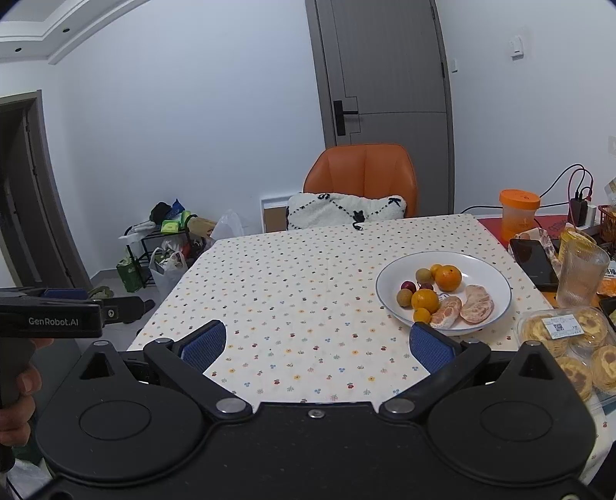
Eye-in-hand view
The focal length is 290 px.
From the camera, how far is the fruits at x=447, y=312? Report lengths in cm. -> 35.8cm.
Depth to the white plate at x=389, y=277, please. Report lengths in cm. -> 45.4cm.
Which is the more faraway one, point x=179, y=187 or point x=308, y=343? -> Point x=179, y=187.
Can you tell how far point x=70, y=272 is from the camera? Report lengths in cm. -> 211.0cm.
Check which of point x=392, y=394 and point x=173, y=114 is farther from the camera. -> Point x=173, y=114.
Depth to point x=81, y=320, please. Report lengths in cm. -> 12.3cm.
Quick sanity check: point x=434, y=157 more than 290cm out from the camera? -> No.
